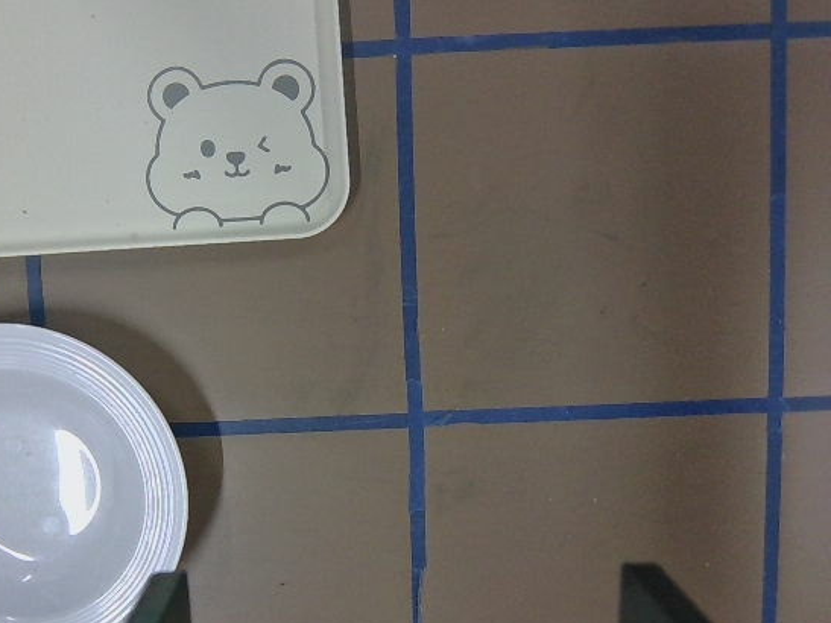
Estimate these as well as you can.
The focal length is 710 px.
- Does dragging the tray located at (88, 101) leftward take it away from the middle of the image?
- yes
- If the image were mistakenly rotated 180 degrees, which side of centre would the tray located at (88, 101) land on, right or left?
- right
